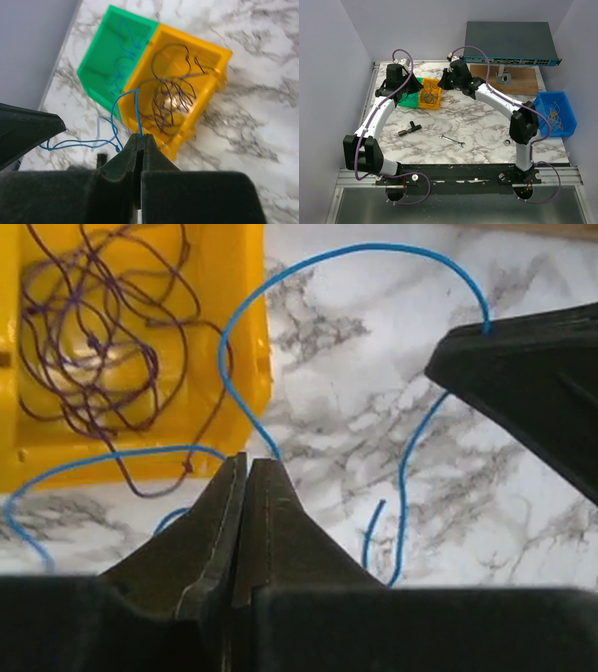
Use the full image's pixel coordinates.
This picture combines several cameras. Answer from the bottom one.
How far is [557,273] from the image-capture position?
0.515 meters

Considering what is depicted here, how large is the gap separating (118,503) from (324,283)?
0.188 meters

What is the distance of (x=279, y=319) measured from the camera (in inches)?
15.03

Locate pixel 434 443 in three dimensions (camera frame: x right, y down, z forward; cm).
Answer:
(9.6, -0.4, 45.0)

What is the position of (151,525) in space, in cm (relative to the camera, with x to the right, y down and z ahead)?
(-8.1, 4.2, 34.5)

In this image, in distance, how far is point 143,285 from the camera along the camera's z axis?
33.2 centimetres

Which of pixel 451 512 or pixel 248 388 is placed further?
pixel 451 512

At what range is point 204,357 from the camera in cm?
33.4

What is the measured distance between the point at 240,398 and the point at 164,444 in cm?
4.3

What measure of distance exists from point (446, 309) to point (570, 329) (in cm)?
29.3

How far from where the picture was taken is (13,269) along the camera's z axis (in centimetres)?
23.1

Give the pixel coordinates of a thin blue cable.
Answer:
[362, 247]

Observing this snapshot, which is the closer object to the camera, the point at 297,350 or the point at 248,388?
the point at 248,388

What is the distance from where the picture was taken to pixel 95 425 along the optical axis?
0.955ft

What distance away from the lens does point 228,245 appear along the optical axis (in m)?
0.300

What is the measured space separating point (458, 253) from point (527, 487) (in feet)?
0.625

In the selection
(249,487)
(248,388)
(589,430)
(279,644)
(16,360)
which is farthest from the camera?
(248,388)

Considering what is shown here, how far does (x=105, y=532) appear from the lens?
332 mm
